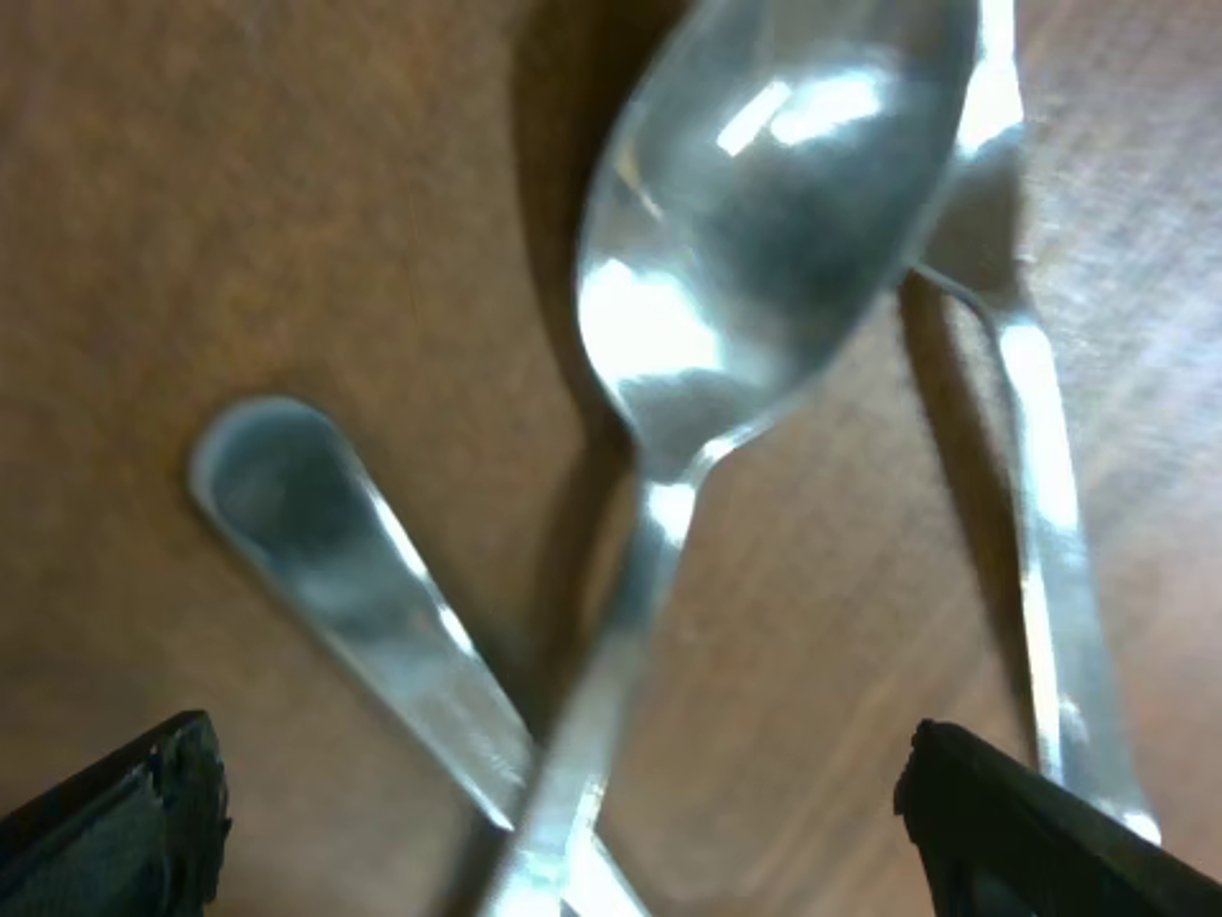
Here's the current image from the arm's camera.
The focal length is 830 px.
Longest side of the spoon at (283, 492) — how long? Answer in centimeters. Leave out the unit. 6.7
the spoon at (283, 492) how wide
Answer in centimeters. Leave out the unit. 1.8
